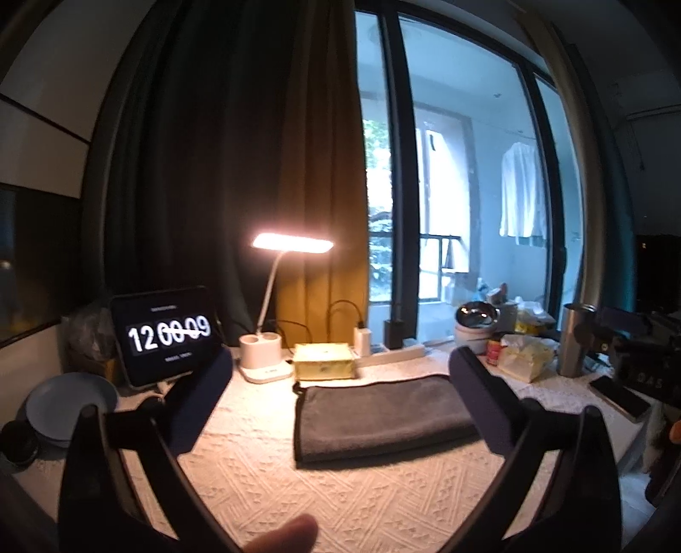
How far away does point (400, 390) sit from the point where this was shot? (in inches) Depth: 17.1 inches.
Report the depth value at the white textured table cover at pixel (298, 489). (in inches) 8.5 inches.
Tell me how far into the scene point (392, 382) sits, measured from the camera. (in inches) About 18.3 inches from the camera.
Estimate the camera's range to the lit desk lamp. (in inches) The camera is 20.2 inches from the lit desk lamp.
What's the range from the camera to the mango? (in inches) I don't see the mango anywhere in the frame.
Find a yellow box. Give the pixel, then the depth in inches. (324, 361), 19.3 inches
